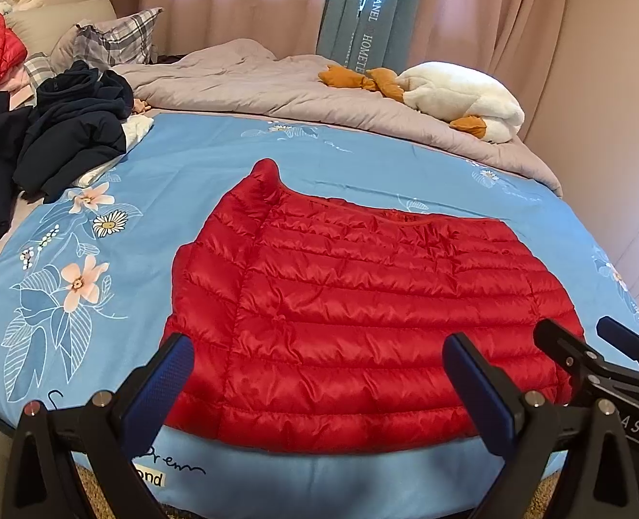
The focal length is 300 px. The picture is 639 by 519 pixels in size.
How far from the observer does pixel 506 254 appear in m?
0.312

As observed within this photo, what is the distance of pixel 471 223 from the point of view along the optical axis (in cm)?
34.9

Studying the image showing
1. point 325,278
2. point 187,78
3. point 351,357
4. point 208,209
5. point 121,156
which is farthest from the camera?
point 187,78

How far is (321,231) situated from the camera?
0.280 metres

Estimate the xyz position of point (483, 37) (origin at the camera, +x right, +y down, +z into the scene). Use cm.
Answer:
(85.0, -114.7, 103.1)

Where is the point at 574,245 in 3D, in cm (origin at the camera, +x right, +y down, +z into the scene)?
(63.7, -2.9, 53.6)

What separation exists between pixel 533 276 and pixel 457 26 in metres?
1.476

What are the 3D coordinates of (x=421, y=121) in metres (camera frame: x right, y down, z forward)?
(0.307, -0.414, 0.782)

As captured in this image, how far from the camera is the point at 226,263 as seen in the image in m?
0.213

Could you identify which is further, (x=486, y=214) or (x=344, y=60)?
(x=344, y=60)

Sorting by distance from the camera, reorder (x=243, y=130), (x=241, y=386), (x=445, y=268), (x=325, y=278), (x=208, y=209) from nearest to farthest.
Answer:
(x=241, y=386)
(x=325, y=278)
(x=445, y=268)
(x=208, y=209)
(x=243, y=130)

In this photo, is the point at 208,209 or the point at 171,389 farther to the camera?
the point at 208,209

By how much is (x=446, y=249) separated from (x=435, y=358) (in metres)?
0.142

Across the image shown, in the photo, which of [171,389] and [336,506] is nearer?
[171,389]

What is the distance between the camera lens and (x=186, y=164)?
0.493 m

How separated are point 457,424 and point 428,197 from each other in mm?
444

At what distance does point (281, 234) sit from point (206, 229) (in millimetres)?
68

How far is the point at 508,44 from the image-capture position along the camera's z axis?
1.007 m

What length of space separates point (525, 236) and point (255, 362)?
59.1cm

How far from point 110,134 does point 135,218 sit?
23.3 cm

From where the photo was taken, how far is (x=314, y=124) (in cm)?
74.2

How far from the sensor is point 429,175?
617 millimetres

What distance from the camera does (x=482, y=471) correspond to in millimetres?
193
